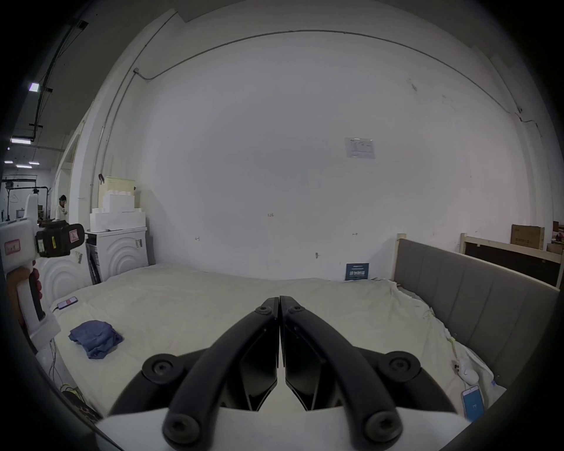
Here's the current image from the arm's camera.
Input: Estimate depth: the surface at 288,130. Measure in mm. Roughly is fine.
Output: 1148
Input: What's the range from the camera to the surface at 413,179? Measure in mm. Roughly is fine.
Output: 1024
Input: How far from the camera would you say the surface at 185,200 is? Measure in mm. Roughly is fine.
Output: 1316
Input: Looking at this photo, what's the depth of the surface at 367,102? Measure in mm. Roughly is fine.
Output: 1026
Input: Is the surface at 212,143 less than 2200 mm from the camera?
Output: yes
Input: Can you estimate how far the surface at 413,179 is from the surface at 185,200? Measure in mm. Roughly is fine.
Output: 1923
